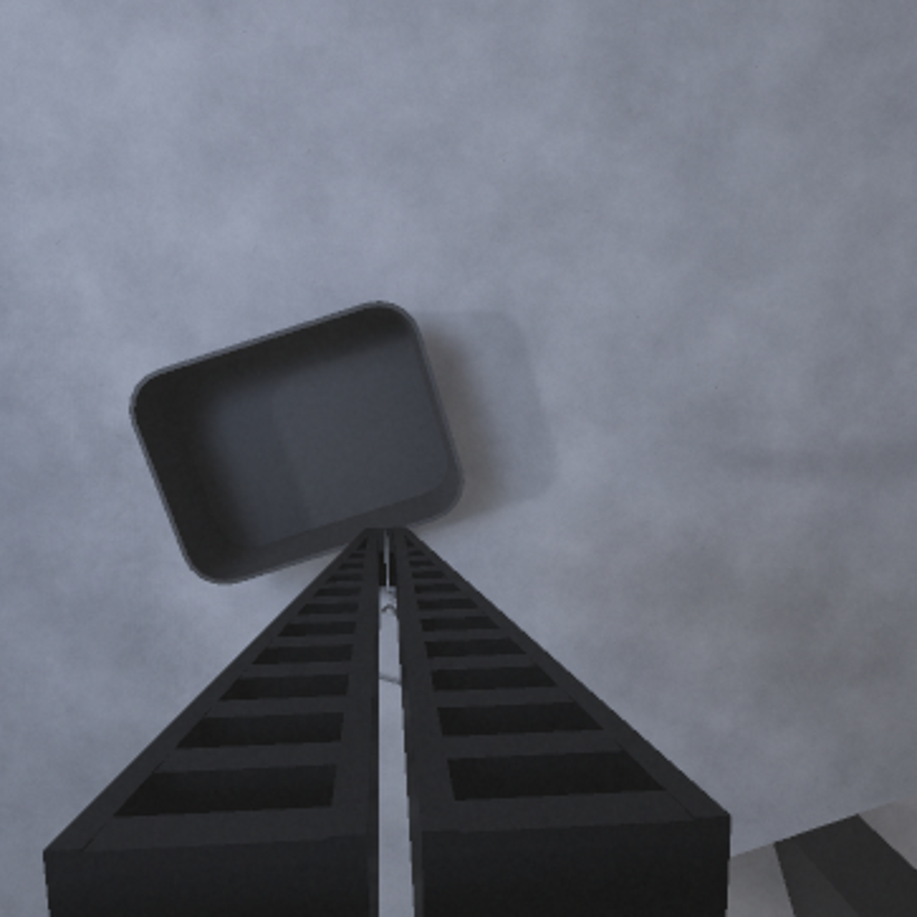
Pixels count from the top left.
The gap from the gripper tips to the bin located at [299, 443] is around 178mm.
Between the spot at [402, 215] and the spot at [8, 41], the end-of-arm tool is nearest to the spot at [402, 215].
